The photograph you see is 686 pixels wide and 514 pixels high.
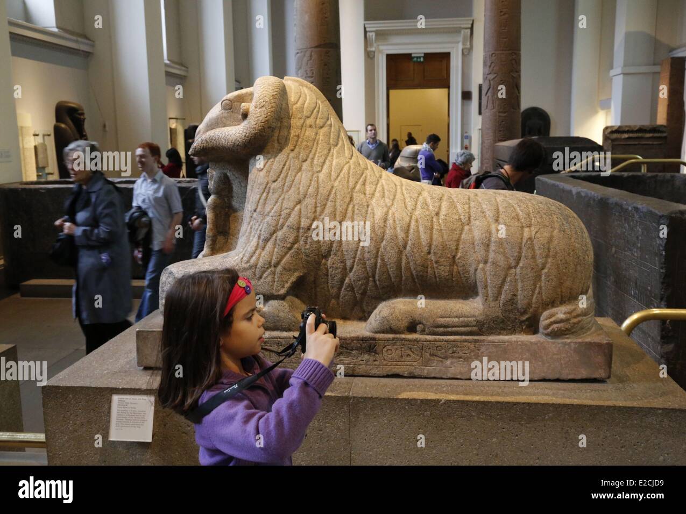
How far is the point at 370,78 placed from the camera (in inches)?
670

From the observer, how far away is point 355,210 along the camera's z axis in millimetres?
2678

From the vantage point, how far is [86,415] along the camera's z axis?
269 cm

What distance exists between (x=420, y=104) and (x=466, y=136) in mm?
2585

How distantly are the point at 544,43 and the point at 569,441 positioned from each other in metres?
16.6

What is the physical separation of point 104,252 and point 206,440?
2515 millimetres

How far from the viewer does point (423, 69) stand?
17.5 meters

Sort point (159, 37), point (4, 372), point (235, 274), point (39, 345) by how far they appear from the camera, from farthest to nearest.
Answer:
point (159, 37)
point (39, 345)
point (4, 372)
point (235, 274)

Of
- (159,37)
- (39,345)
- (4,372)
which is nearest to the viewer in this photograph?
(4,372)

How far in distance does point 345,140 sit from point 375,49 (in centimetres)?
1490

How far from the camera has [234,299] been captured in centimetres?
165

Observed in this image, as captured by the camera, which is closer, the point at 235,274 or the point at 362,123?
the point at 235,274

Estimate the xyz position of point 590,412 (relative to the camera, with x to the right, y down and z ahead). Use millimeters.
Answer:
(908, 572, 2399)

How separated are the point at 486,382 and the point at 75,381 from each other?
1.69 metres

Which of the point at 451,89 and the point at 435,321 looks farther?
the point at 451,89

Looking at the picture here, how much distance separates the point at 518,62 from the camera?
383 inches

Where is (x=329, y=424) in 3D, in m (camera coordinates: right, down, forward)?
(-0.05, 0.66, 2.56)

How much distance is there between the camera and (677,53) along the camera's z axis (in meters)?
13.7

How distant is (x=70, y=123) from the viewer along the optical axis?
9.46m

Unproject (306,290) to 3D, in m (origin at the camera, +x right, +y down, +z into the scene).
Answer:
(-0.15, 0.14, 2.77)

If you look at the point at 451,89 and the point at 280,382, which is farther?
the point at 451,89

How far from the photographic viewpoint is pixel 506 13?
9593 millimetres

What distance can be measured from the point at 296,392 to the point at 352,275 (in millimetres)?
1177
